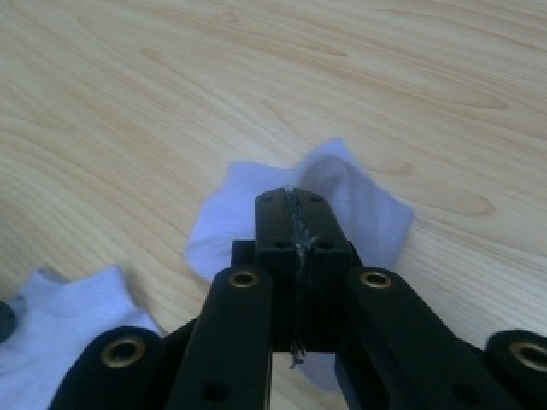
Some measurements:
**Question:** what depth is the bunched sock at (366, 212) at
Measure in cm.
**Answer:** around 18.5 cm

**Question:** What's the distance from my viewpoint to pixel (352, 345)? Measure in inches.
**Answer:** around 2.9 in

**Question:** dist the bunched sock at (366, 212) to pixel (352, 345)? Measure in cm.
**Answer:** around 11.9 cm

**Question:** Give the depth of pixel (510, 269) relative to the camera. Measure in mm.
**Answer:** around 172 mm

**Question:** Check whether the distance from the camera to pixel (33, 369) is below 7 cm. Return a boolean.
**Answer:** false

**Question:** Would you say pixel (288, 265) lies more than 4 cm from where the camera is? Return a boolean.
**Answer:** true

